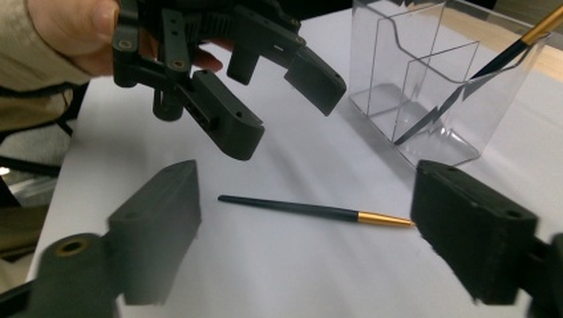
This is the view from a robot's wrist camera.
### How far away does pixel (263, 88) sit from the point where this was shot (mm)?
around 341 mm

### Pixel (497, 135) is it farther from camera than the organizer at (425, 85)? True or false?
true

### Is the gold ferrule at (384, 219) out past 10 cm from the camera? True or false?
true

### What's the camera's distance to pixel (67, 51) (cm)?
around 19.6 cm

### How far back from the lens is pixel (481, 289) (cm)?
around 6.6 cm

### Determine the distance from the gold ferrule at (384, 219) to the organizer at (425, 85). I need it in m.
around 0.093 m

